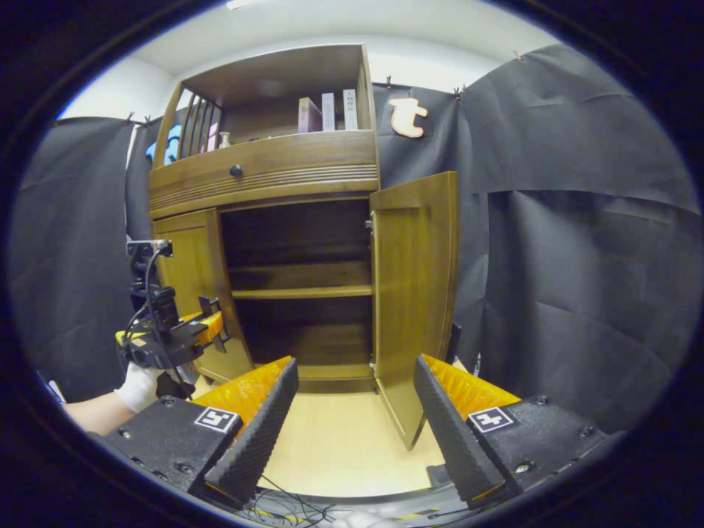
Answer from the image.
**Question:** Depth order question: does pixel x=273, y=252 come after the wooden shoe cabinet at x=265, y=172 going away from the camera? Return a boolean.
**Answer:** true

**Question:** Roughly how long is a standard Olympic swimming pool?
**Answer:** 50 metres

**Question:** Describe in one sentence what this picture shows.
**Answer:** A fisheye view past two open gripper jaws shows a wooden cabinet with its doors open, dark sheets hung around it, and a gloved hand holding another gripper device on the left.

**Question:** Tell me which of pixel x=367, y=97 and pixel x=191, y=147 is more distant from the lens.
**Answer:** pixel x=191, y=147

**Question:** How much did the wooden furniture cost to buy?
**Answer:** I can't tell its price from a photo.

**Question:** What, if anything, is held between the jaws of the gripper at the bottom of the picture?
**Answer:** Nothing is held between the jaws, which are open.

